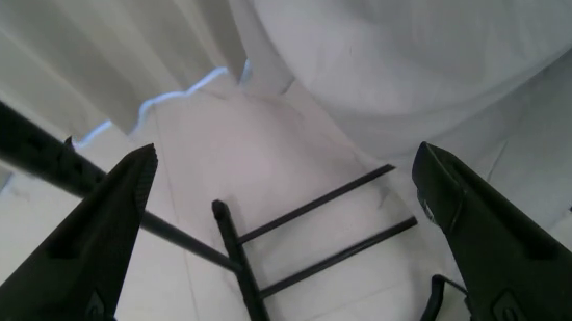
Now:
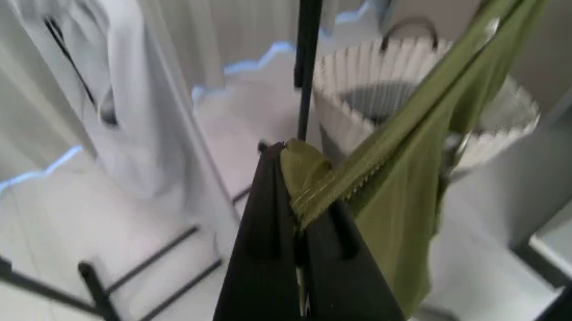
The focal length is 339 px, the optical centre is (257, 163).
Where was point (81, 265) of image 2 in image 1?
[215, 205]
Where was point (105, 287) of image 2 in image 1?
[238, 234]
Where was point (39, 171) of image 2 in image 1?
[180, 92]
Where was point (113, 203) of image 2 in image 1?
[256, 137]
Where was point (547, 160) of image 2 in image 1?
out of view
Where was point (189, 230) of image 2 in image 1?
[345, 184]
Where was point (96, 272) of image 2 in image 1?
[230, 215]
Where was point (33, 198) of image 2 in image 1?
[175, 122]
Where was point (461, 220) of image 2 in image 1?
out of view
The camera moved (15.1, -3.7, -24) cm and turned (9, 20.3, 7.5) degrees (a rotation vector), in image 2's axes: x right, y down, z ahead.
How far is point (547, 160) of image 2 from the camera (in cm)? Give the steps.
In image 1: out of view, so can't triangulate
Depth by eye: about 121.5 cm
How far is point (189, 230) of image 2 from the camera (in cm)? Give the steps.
In image 1: (345, 184)
Lens distortion: small
With the camera's turn undone = (345, 184) rotated by (-9, -20.3, -7.5) degrees = (229, 234)
Shift in x = 229 - 189 = 40 px
Pixels from centre = 229 - 257 = -28 px
Depth = (focal length * move right - pixels from centre * move ahead) / shift = (339 * 15.1 - (-28) * (-24)) / 40 = (5118.9 - 672) / 40 = 4446.9 / 40 = 111.2 cm
